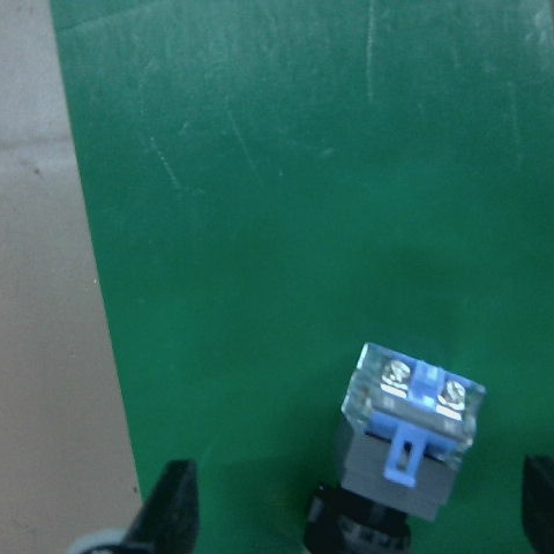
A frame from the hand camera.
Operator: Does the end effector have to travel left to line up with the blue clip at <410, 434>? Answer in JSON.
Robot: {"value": false}
